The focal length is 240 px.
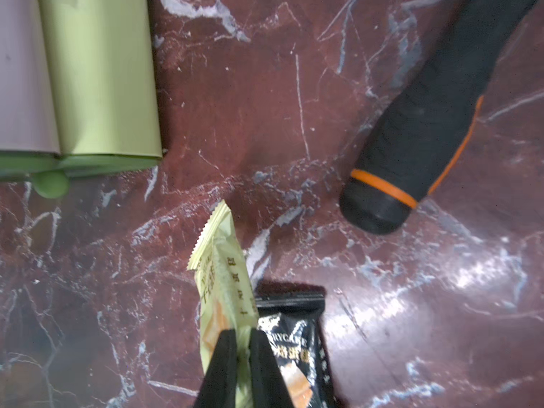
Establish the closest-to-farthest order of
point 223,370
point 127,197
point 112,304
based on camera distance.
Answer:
point 223,370 → point 127,197 → point 112,304

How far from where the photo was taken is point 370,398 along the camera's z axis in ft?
0.531

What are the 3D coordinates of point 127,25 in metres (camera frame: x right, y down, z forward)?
(-0.093, -0.107, 0.144)

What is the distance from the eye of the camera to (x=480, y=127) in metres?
0.132

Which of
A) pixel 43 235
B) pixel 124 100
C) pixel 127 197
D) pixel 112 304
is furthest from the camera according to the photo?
pixel 43 235

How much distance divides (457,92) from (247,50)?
0.390 ft

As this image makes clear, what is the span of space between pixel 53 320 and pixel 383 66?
16.27 inches

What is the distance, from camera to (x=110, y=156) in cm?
13.3

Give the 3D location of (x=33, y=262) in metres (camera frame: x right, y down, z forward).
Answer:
(-0.306, 0.070, 0.272)

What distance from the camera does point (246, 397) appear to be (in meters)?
0.079

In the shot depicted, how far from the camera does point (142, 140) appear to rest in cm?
15.4

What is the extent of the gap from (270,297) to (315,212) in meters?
0.063

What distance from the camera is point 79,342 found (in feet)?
0.844

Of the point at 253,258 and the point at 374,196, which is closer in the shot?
the point at 374,196

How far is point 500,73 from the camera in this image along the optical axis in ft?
0.420

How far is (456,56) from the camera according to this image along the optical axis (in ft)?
0.361

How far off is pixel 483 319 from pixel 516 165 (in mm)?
73

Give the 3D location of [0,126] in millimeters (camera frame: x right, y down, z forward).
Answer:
(-110, -29, 84)

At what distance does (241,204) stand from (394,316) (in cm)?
11.4

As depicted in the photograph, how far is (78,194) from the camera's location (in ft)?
0.759

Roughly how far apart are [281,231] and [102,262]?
0.645ft

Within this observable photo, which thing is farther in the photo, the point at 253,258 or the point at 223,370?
the point at 253,258

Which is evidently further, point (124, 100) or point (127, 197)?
point (127, 197)
